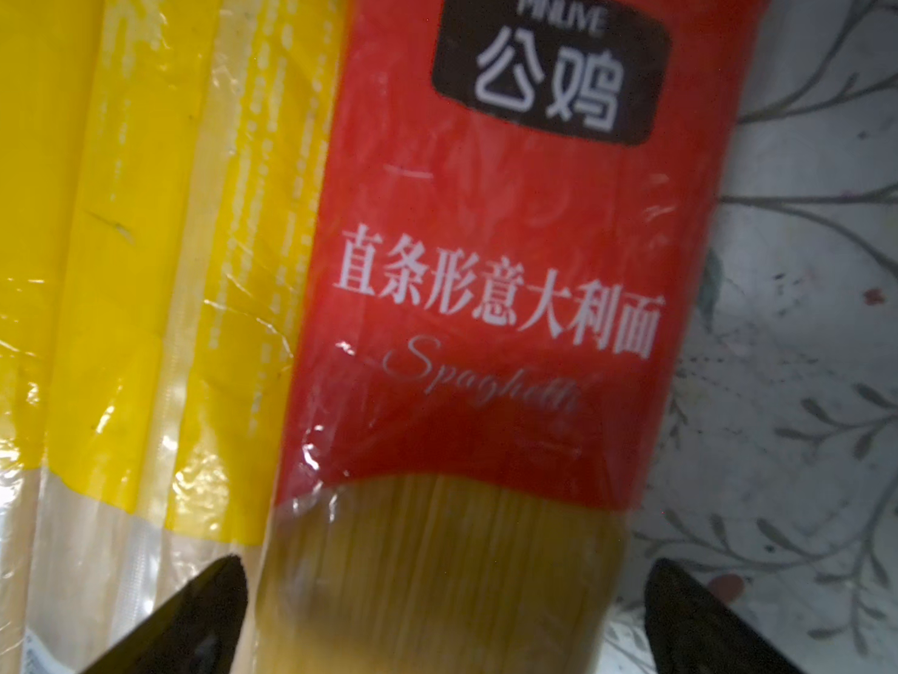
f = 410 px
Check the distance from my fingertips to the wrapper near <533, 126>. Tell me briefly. About 9.1 centimeters from the wrapper near <533, 126>.
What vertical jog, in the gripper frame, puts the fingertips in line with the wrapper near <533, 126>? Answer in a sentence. Go 8.9 centimeters up.
